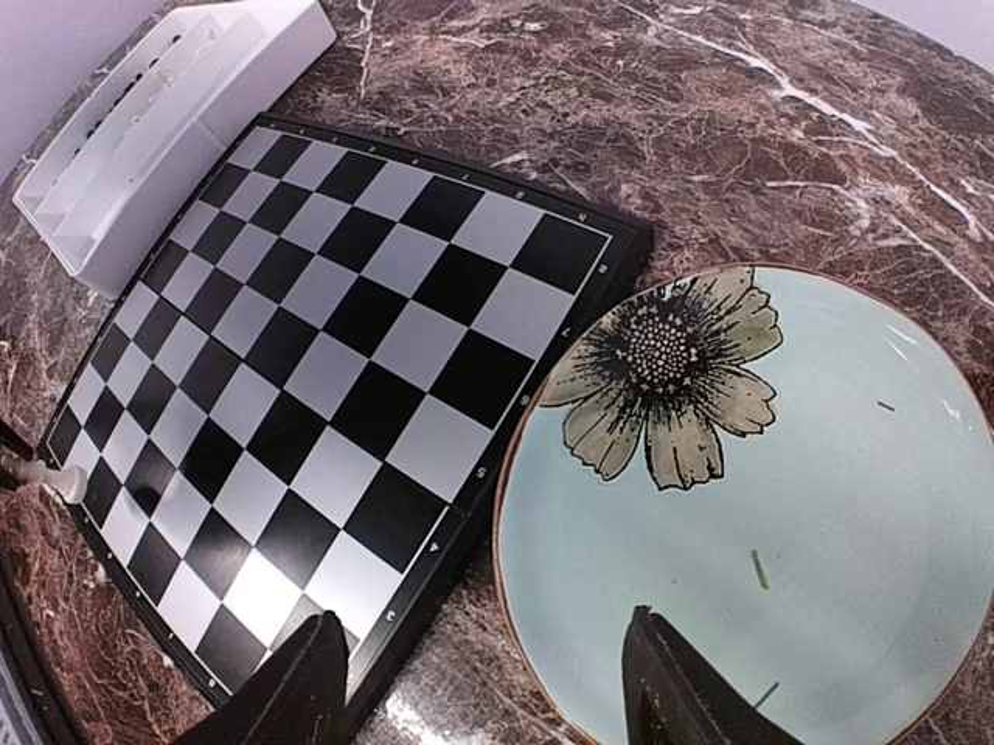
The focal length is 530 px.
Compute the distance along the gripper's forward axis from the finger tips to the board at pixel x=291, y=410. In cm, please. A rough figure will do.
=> About 13 centimetres, forward only.
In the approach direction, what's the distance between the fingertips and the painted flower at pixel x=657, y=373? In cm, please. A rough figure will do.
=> 12 centimetres more.
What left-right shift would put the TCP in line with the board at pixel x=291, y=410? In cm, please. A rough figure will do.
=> Roughly 9 centimetres to the left.
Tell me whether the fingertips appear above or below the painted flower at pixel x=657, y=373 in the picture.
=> In the picture, the fingertips are below the painted flower at pixel x=657, y=373.
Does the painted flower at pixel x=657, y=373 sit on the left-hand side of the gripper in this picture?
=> nope
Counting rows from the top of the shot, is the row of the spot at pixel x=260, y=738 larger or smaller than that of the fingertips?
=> The row number is larger for the spot at pixel x=260, y=738.
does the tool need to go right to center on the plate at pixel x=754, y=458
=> yep
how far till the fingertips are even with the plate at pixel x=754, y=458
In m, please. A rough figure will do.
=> Around 0.09 metres to go.
